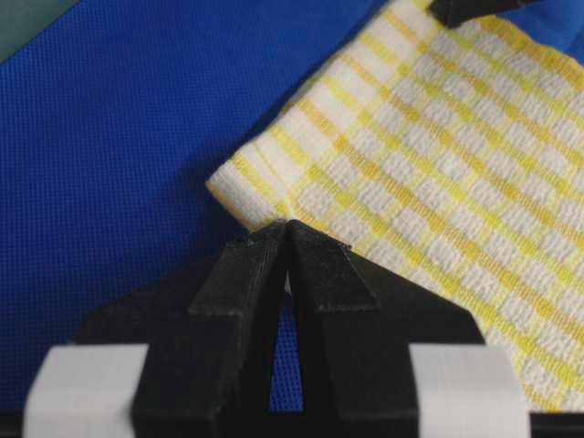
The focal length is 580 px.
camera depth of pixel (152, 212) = 18 cm
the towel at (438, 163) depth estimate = 19 cm
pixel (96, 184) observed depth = 19 cm
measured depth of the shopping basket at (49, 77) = Shopping basket not visible
